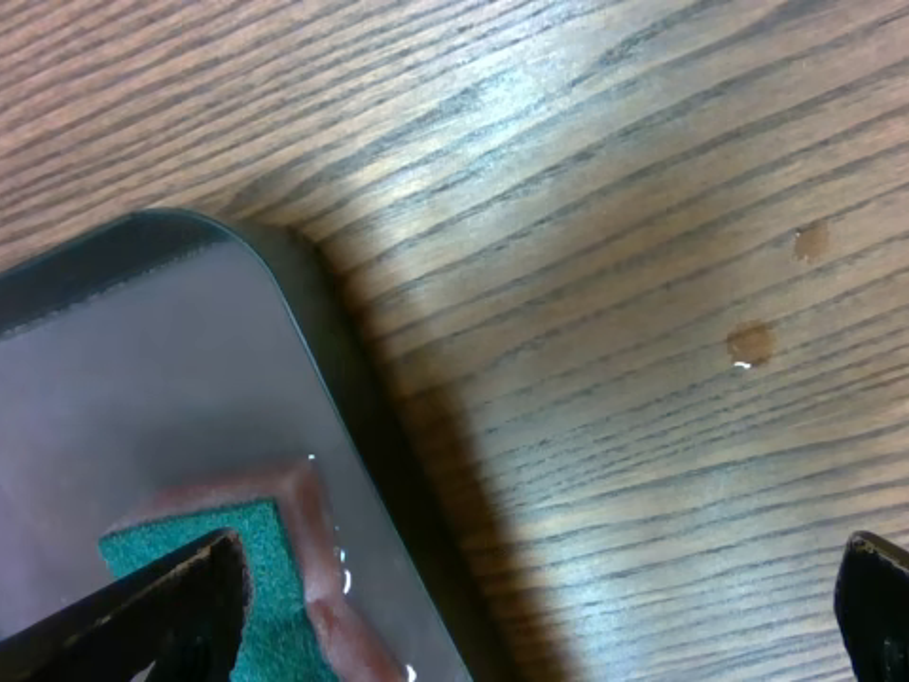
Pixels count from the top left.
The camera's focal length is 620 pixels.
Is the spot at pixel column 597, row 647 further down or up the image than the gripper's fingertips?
Down
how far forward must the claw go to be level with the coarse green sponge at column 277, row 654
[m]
Approximately 0.048 metres
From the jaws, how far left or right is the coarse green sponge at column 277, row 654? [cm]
7.5 centimetres to the left
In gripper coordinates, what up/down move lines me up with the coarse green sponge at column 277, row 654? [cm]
8.2 centimetres down
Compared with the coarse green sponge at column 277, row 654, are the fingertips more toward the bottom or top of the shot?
Top
